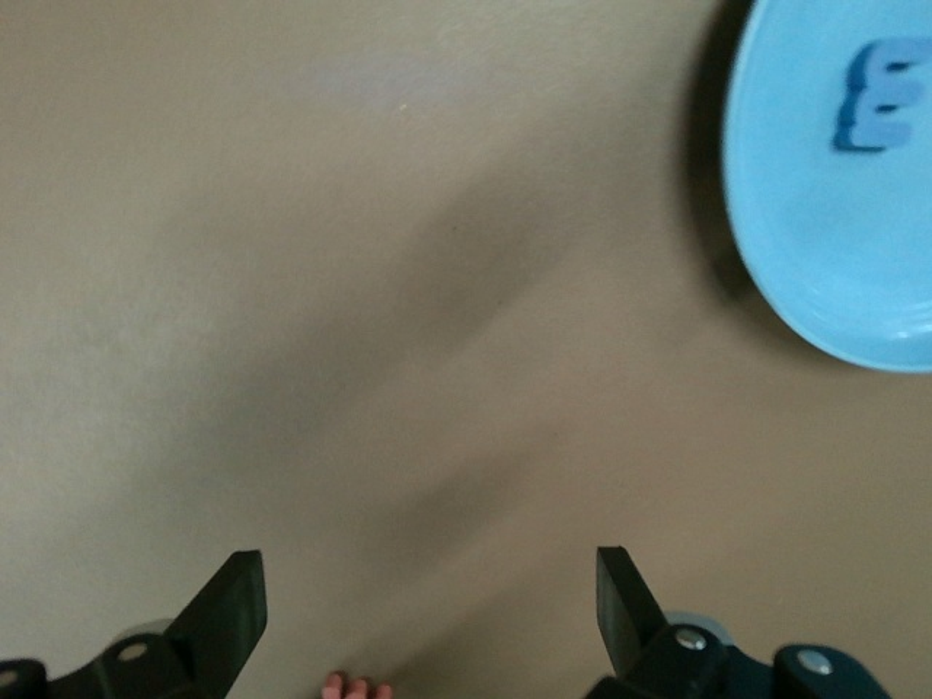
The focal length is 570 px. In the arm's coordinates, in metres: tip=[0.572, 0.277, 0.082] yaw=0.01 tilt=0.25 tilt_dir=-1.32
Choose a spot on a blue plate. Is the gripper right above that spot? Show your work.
Blue plate: pixel (830, 109)
Going straight down, the gripper lands at: (429, 421)
Error right in the picture ≈ 0.152 m
Error up in the picture ≈ 0.123 m
Picture right, in the arm's axes = (cos(yaw), sin(yaw)) = (cos(0.01), sin(0.01)) = (1.000, 0.010)
Picture up, in the arm's axes = (-sin(yaw), cos(yaw)) = (-0.010, 1.000)
Move = error right * picture right + error up * picture up = 0.152 * (1.000, 0.010) + 0.123 * (-0.010, 1.000) = (0.151, 0.125) m
New position = tip + move = (0.572, 0.277) + (0.151, 0.125) = (0.723, 0.402) m
Distance to move = sqrt(0.151^2 + 0.125^2) = 0.196 m
Lined up (within 0.02 m)? 0.196 >= 0.02, so no
